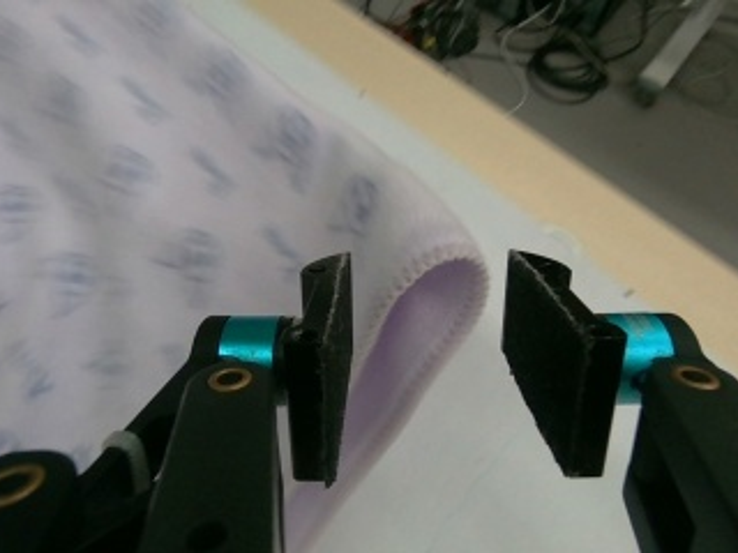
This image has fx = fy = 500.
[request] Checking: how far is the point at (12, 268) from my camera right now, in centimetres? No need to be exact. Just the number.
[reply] 23
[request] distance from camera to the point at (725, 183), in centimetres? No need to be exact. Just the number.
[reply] 111
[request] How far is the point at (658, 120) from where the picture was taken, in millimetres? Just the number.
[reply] 1198
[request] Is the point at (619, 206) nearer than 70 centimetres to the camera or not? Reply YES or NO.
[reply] YES
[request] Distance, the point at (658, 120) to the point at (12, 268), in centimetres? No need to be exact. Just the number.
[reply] 135
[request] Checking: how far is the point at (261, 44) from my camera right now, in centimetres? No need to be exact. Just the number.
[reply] 34
